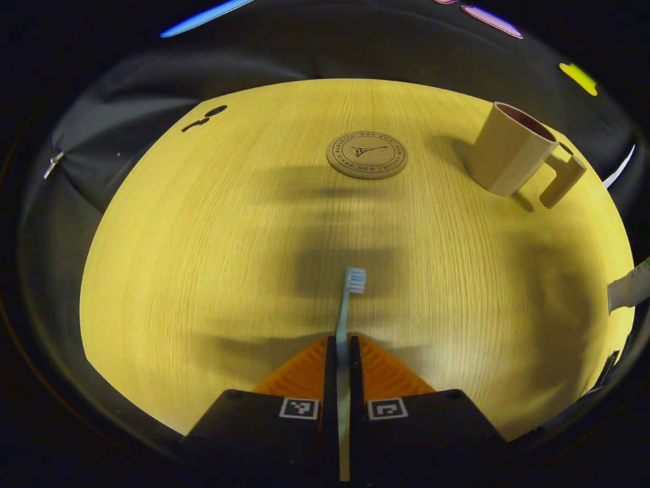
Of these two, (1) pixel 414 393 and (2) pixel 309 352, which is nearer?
(1) pixel 414 393

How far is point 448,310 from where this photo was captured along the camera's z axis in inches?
5.49

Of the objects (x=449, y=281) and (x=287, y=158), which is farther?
(x=287, y=158)

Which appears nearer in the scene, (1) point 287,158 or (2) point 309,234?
(2) point 309,234

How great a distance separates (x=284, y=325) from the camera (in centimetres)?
15.1

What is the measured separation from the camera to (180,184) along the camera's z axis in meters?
0.24

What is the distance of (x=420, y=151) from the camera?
8.55 inches

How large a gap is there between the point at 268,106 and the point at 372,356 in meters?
0.43

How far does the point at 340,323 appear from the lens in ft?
0.47

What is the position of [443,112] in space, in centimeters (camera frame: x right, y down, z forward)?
(19.6, -26.2, 26.8)

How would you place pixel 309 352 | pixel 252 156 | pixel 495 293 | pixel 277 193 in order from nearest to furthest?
pixel 309 352 < pixel 495 293 < pixel 277 193 < pixel 252 156

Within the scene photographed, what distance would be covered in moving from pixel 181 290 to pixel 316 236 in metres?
0.14

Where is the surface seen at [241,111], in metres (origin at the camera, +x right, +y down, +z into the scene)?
(-0.165, -0.283, 0.316)

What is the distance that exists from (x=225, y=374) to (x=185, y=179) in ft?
0.89

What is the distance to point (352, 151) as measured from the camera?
225mm

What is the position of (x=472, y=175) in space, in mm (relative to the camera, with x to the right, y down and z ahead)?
(162, -88, 189)

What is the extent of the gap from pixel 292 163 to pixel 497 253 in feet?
0.78

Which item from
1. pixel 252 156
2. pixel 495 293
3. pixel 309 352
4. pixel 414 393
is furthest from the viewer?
pixel 252 156

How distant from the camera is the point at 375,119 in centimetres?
25.8

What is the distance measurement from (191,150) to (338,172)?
262mm

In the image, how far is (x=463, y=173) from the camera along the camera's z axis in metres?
0.20

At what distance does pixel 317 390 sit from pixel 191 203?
0.812 ft

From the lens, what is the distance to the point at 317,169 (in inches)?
8.60
